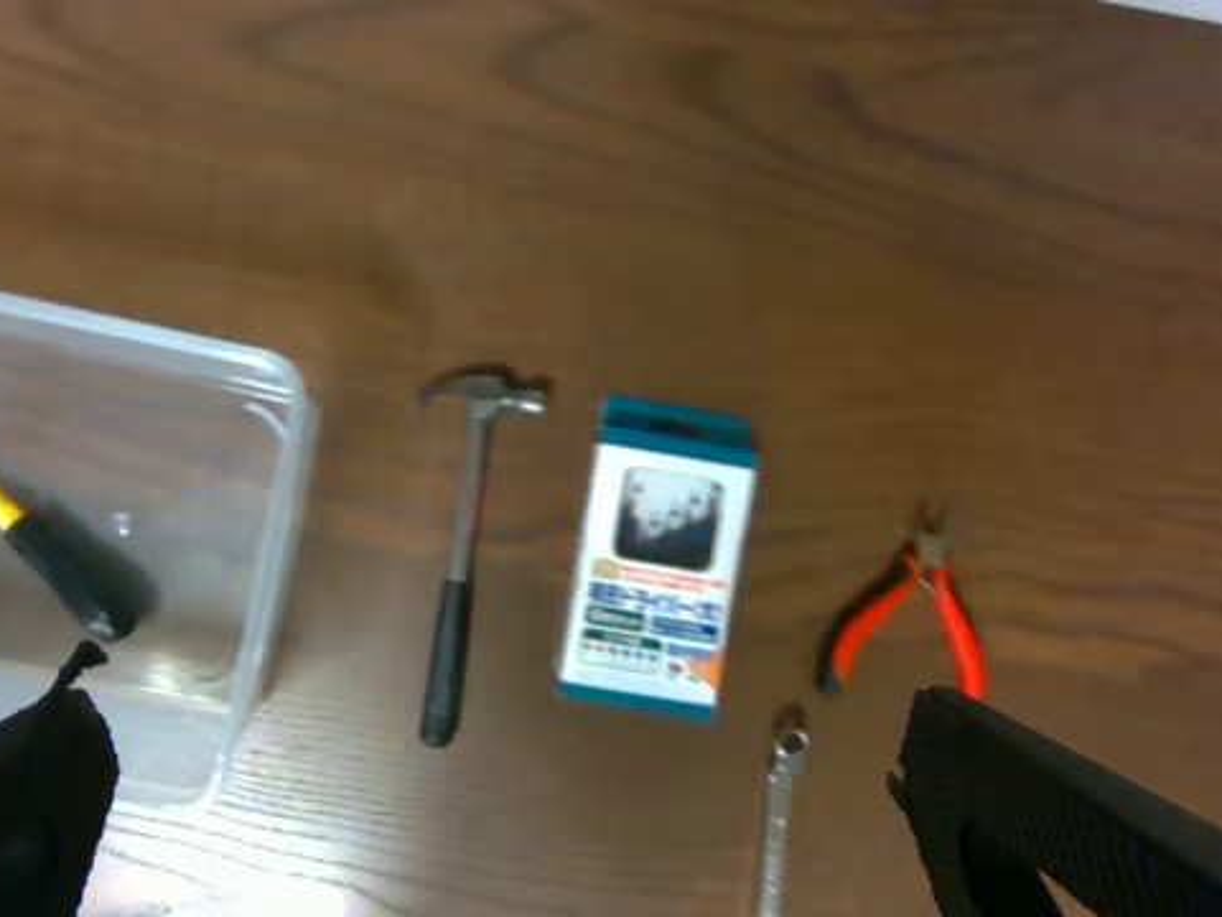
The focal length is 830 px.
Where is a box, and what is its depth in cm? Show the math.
Pixel: (673, 469)
Edge pixels: (634, 706), (684, 407)
Apparent span = sqrt((684 - 634)**2 + (706 - 407)**2) = 303 px
True span ~ 14.9 cm
Depth = focal length * true span / apparent span = 830 * 14.9 / 303 = 40.8 cm
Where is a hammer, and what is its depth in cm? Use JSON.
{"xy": [497, 393], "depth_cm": 40.4}
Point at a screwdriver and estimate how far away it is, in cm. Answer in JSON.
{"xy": [80, 564], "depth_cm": 39.8}
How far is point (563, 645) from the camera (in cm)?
39.6
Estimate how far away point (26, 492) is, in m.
0.411
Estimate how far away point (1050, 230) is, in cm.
42.7
